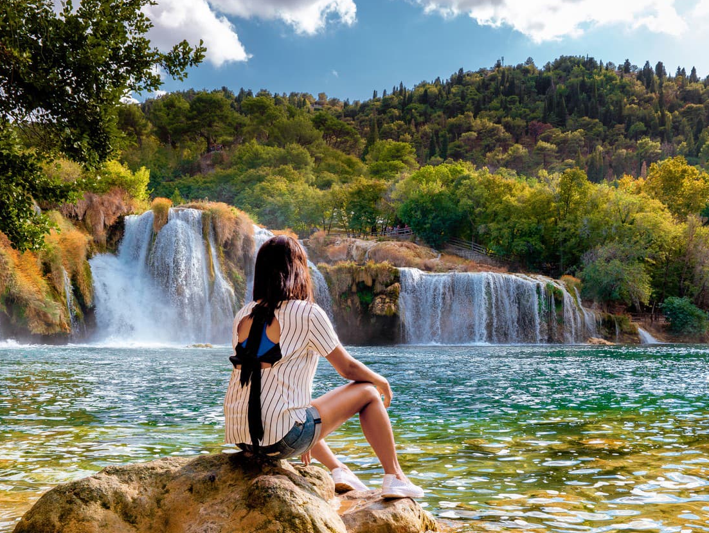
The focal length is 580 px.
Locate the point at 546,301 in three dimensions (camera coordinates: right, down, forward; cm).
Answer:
(1204, 217, 3615)

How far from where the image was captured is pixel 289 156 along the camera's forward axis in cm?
7895

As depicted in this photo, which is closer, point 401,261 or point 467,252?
point 401,261

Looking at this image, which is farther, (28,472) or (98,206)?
(98,206)

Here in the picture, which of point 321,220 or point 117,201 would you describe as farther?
point 321,220

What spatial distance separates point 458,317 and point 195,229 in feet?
55.0

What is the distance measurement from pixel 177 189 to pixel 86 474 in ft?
201

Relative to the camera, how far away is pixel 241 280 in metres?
35.3

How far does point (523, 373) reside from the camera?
1739cm

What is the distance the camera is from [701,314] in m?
38.4

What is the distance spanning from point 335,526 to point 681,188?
186 feet

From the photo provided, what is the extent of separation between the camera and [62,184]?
8.33 metres

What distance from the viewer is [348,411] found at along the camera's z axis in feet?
12.3

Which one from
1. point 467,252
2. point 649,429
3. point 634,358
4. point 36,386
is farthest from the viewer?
point 467,252

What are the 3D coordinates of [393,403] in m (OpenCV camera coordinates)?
(0.73, 2.60, 10.99)

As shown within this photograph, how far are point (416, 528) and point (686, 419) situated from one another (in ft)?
24.1

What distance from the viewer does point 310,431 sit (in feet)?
11.5

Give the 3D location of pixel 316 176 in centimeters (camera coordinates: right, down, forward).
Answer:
(-502, -1195, 7669)

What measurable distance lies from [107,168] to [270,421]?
25.4 feet

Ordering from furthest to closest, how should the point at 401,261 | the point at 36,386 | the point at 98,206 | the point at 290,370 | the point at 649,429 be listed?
the point at 401,261
the point at 98,206
the point at 36,386
the point at 649,429
the point at 290,370

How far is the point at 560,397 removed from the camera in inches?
482

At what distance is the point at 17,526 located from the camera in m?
3.15

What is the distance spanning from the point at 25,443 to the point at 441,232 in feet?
156
